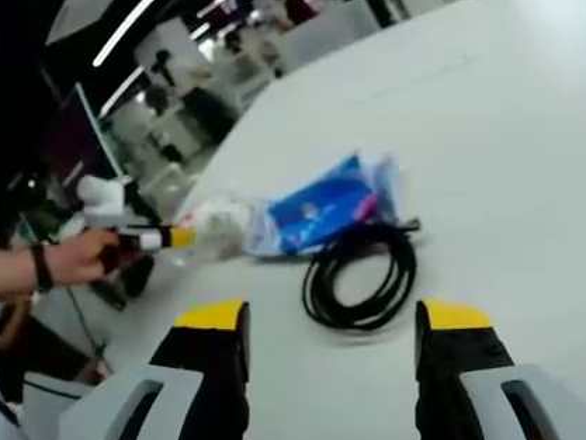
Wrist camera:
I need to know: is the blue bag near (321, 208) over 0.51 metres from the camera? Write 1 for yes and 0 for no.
0
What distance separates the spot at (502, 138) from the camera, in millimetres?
276 millimetres
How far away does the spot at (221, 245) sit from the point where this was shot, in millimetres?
418 millimetres
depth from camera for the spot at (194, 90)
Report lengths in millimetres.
3258 millimetres
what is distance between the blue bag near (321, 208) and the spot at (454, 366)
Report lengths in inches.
11.5 inches
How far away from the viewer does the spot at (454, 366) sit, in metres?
0.066 metres
